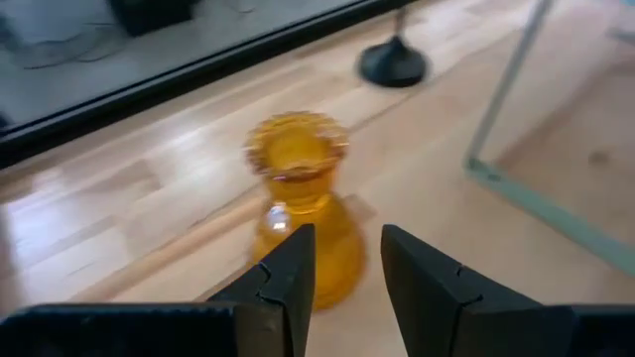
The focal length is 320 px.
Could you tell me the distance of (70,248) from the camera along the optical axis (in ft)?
0.730

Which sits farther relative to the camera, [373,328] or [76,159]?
[76,159]

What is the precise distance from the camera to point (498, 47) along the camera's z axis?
0.340 meters

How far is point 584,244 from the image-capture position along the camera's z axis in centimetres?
19.7

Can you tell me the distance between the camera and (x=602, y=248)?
0.194 metres

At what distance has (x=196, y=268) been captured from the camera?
0.207m

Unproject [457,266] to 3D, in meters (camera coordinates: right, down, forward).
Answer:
(0.032, 0.020, 0.074)

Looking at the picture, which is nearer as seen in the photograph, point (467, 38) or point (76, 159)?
point (76, 159)

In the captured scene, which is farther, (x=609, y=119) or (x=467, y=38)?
(x=467, y=38)

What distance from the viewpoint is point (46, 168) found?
0.896ft

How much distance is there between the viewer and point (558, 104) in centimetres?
27.7

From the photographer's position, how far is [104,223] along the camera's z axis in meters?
0.234

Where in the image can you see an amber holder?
(302, 202)

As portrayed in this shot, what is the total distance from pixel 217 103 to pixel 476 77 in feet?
0.829

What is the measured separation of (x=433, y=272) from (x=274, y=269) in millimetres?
35

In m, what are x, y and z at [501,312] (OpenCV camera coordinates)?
(0.027, 0.019, 0.047)

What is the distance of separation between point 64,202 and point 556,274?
0.347 m

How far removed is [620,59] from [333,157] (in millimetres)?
353
